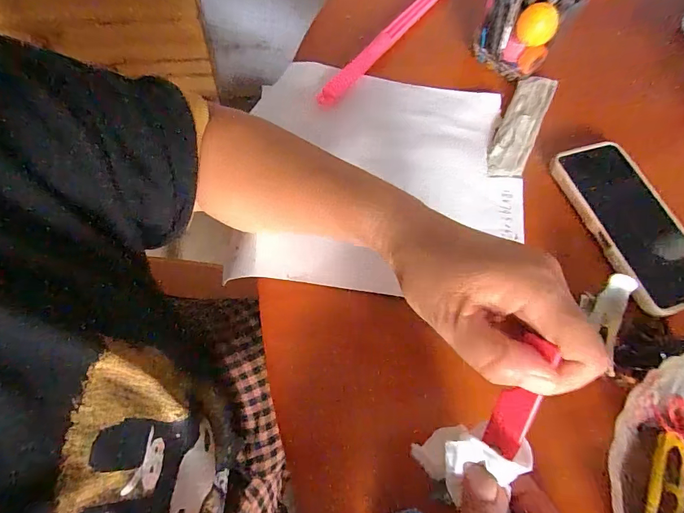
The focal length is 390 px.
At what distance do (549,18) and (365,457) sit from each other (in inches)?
16.85

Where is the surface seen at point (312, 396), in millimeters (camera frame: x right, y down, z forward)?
(-24, 116, 324)

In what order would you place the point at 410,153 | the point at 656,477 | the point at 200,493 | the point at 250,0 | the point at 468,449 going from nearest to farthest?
1. the point at 468,449
2. the point at 656,477
3. the point at 200,493
4. the point at 410,153
5. the point at 250,0

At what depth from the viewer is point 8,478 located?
0.197 meters

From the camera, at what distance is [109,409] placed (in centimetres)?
24.1

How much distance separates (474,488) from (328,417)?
145mm

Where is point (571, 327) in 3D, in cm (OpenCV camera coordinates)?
(10.0, 3.1, 17.2)

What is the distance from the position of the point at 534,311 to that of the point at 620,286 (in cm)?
18.0

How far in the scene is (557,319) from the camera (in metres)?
0.175

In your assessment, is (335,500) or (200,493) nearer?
(335,500)

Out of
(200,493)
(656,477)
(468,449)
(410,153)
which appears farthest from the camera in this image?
(410,153)

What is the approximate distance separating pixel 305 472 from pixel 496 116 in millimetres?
384

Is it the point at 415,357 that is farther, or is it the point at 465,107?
the point at 465,107

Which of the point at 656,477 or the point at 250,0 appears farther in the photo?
the point at 250,0

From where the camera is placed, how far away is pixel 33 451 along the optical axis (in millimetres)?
208

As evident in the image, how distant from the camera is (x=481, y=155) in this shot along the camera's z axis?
0.397m

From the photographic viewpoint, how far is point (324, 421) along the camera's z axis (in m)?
0.316

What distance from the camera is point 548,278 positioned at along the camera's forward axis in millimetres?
178

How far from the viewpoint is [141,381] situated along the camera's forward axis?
0.853 feet

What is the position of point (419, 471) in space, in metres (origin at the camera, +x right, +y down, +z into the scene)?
(0.056, 0.157, 0.287)

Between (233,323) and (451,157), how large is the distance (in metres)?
0.333

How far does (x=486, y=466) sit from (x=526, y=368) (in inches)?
2.30

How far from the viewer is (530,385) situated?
6.99 inches
